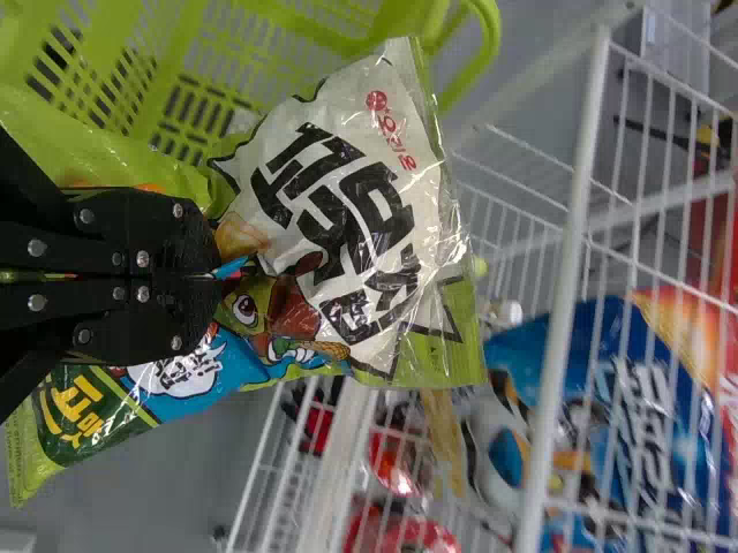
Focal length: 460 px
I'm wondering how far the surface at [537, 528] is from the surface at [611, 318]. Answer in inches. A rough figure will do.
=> 7 in
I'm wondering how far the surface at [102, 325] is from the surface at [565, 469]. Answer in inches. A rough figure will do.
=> 16 in
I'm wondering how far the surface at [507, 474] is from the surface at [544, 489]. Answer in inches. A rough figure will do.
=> 8 in
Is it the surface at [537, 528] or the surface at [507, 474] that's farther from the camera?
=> The surface at [507, 474]
